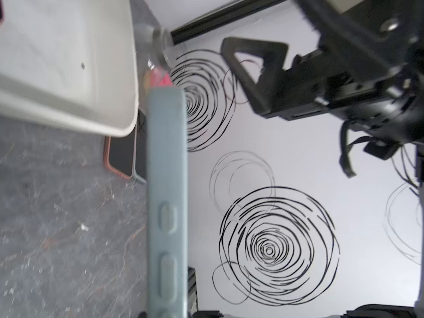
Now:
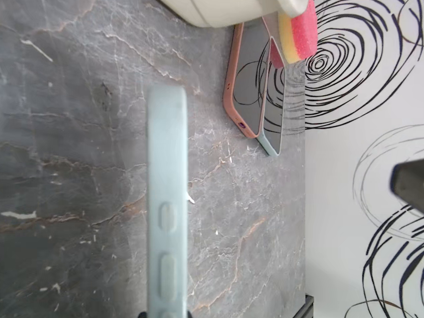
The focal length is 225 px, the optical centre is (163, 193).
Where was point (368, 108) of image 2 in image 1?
[213, 139]
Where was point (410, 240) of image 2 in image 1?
[238, 222]
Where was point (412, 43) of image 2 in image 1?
[230, 100]
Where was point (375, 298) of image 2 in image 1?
[226, 261]
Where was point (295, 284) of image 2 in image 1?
hidden
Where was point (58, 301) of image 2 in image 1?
[13, 297]
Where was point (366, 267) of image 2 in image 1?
[220, 242]
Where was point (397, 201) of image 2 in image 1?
[231, 199]
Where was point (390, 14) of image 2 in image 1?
[219, 79]
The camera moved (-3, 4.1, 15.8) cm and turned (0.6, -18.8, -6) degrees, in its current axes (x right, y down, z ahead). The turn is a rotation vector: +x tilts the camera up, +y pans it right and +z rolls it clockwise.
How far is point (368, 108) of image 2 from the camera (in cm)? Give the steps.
In image 1: (213, 139)
Lens distortion: small, but non-square pixels can throw off triangulation
Depth by eye ≈ 46.6 cm
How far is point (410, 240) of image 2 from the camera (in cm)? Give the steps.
In image 1: (238, 222)
Lens distortion: small
Without the rotation = (238, 222) rotated by (-0.6, 18.8, 6) degrees = (329, 244)
Shift in x = 329 - 410 = -81 px
Pixels from centre = 329 - 163 = 166 px
Depth = (focal length · move right - pixels from centre · move ahead) / shift = (225 · (-3) - 166 · 15.8) / (-81) = (-675 - 2622.8) / (-81) = -3297.8 / (-81) = 40.7 cm
